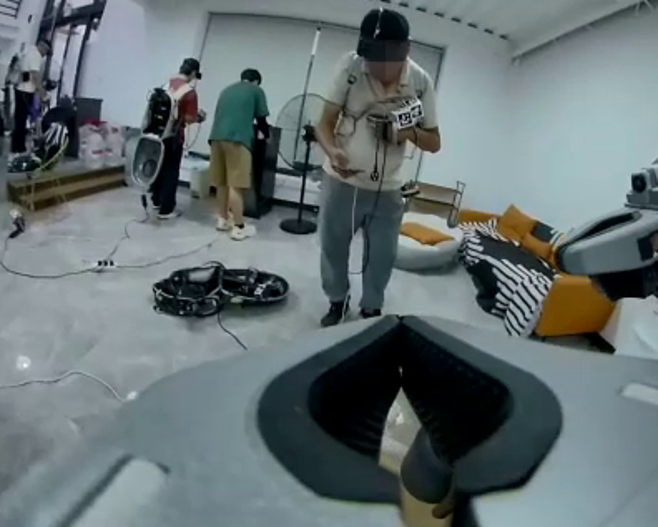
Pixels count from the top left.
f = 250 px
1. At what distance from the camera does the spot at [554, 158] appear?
Approximately 5.5 ft.
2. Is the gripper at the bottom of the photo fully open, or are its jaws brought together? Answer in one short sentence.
Its dark jaws look brought together at their tips, with a gap between them lower down.
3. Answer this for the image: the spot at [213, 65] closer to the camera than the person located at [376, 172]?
Nope.
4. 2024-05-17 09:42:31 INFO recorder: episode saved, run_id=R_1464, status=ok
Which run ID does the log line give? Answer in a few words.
R_1464
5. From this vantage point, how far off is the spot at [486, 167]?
About 9.5 ft.
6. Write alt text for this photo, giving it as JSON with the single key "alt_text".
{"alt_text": "View past a grey and black gripper of several people standing in a white-walled room with cables and equipment on the floor and an orange sofa to the right."}
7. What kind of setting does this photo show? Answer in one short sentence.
It shows a bright indoor room with white walls and a pale grey floor.
